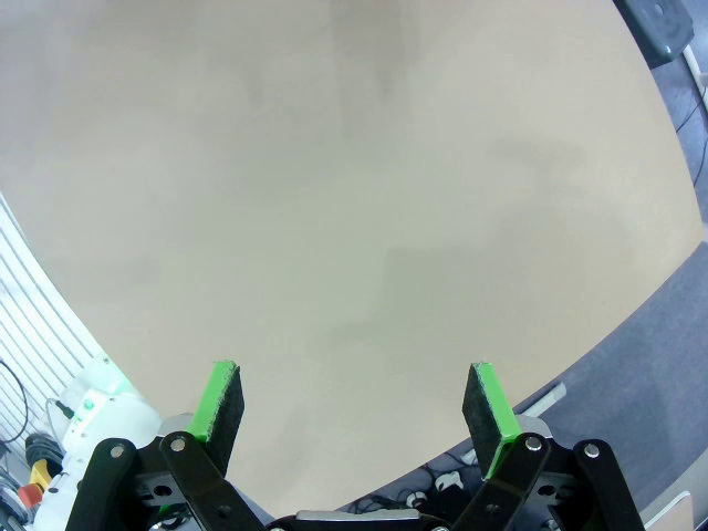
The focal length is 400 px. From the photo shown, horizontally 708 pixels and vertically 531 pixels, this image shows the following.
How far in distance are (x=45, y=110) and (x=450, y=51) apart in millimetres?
354

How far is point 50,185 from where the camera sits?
10.88 inches

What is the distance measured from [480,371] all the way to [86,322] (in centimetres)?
34.7

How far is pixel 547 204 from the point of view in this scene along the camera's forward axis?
1.045ft

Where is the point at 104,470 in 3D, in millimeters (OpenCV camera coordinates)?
(-61, 48, 76)

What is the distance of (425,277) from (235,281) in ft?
0.510

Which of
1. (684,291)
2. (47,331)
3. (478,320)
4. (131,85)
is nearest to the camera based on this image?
(131,85)

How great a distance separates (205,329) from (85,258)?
0.420 feet

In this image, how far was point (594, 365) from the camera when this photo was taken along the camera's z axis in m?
1.377

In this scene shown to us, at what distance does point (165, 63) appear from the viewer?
263 mm

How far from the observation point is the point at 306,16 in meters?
0.264

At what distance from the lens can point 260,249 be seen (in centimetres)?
30.9

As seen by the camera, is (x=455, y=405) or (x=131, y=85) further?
(x=455, y=405)

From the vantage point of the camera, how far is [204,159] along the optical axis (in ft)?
0.941

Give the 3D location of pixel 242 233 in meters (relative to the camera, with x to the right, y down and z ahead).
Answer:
(-0.089, -0.031, 0.305)

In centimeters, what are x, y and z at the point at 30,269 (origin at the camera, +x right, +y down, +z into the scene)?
(-44.9, -0.6, 42.2)

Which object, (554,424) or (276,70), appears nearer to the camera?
(276,70)

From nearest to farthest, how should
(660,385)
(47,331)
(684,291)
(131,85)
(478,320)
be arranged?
(131,85) < (478,320) < (47,331) < (684,291) < (660,385)

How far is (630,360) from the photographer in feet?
4.552

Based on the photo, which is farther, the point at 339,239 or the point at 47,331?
the point at 47,331

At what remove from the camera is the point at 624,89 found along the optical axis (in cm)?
29.4

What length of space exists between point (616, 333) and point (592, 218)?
133.7 centimetres

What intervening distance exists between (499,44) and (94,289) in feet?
1.338
